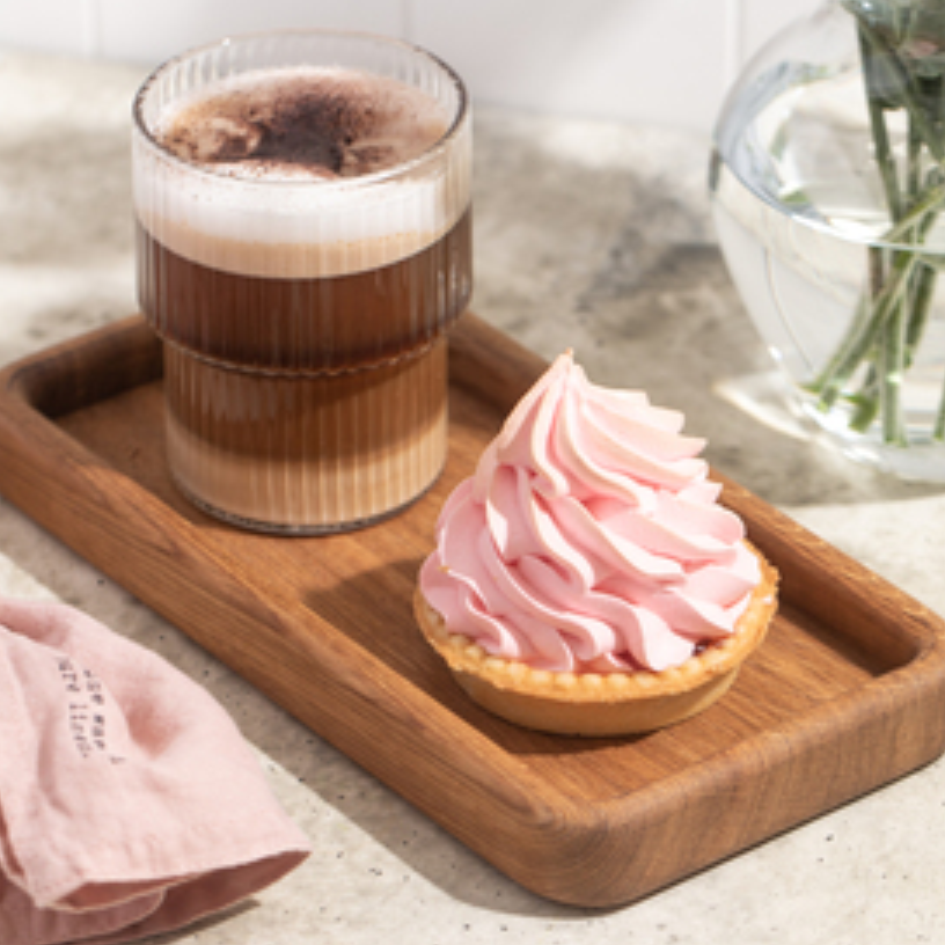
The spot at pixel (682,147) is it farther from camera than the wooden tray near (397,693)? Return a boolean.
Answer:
True
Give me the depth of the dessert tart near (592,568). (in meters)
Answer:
~0.714 meters.
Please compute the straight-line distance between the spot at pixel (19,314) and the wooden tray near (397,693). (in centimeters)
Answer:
~24.3 centimeters.
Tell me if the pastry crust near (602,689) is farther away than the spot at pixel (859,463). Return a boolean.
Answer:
False
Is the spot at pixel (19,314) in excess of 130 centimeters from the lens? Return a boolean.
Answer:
False
